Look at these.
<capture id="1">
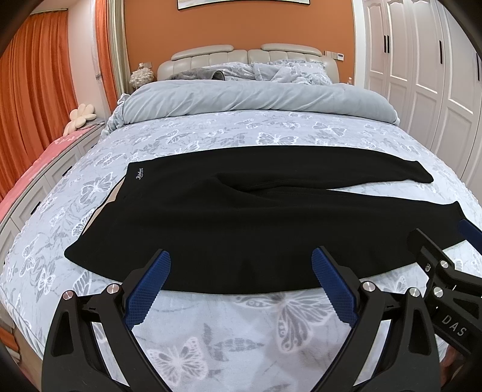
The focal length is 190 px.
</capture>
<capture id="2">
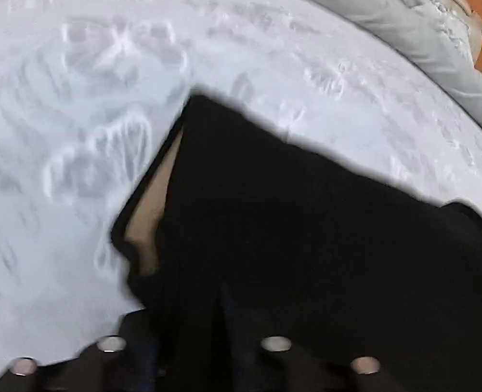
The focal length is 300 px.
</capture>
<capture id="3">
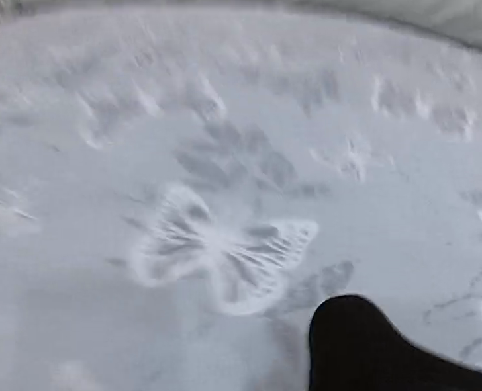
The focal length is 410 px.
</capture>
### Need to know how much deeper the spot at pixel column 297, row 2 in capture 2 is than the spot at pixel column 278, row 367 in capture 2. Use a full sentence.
Relative to the spot at pixel column 278, row 367 in capture 2, the spot at pixel column 297, row 2 in capture 2 is further back by 50.7 cm.

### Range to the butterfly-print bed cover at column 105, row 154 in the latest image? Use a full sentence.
The estimated depth of the butterfly-print bed cover at column 105, row 154 in the latest image from the camera is 33.0 cm.

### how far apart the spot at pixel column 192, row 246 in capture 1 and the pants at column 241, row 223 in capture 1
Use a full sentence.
Measured in 3D, the distance from the spot at pixel column 192, row 246 in capture 1 to the pants at column 241, row 223 in capture 1 is 7.9 cm.

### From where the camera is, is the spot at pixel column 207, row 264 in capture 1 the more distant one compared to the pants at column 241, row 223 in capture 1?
No.

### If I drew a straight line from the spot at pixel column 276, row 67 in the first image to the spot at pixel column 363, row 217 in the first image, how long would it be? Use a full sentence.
A straight line from the spot at pixel column 276, row 67 in the first image to the spot at pixel column 363, row 217 in the first image would be 125.5 cm long.

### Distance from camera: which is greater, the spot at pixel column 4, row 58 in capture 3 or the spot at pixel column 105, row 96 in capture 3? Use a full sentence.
Between the spot at pixel column 4, row 58 in capture 3 and the spot at pixel column 105, row 96 in capture 3, the greater distance from the camera belongs to the spot at pixel column 4, row 58 in capture 3.

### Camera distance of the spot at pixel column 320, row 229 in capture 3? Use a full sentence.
The estimated depth of the spot at pixel column 320, row 229 in capture 3 from the camera is 26.4 cm.

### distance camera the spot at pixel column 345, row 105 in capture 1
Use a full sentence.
The distance from the camera to the spot at pixel column 345, row 105 in capture 1 is 75.0 cm.

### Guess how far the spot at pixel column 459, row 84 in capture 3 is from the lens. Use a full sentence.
The camera is separated from the spot at pixel column 459, row 84 in capture 3 by 50.0 cm.

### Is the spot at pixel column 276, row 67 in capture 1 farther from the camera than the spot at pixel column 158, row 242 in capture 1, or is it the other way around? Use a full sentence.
Ranking the spot at pixel column 276, row 67 in capture 1 and the spot at pixel column 158, row 242 in capture 1 by depth, the farther comes out as the spot at pixel column 276, row 67 in capture 1.

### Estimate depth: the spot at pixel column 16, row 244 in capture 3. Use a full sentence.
Looking through the camera, the spot at pixel column 16, row 244 in capture 3 is about 25.2 cm away.

